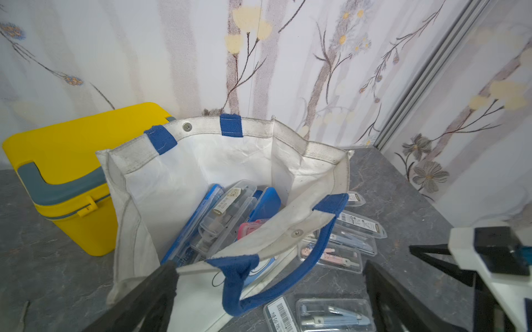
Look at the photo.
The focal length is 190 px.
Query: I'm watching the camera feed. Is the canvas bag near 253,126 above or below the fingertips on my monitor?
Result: above
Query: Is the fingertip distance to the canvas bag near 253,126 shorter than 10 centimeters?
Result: no
